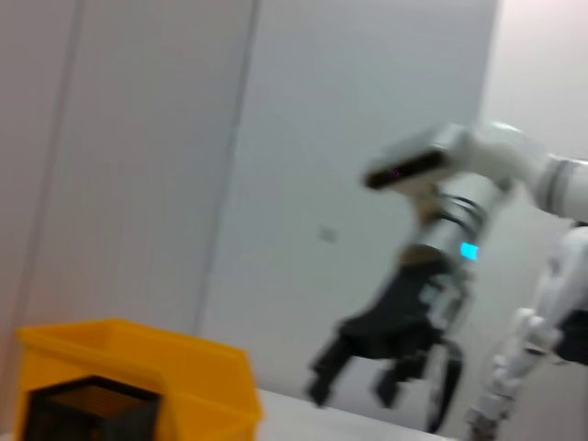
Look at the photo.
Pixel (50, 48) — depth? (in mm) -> approx. 559 mm
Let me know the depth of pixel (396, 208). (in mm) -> approx. 884 mm
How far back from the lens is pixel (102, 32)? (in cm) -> approx. 62.4 cm
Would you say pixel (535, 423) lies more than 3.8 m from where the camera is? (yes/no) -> no
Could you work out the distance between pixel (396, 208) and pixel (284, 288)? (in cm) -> approx. 22.4 cm
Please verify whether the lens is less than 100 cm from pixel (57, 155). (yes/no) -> yes
